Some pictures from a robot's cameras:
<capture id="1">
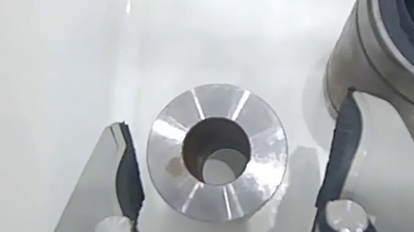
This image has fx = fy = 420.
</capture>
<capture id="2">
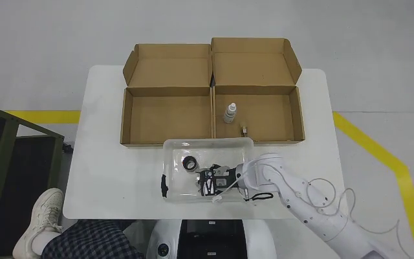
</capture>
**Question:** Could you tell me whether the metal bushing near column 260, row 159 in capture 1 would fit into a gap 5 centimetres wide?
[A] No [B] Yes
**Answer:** B

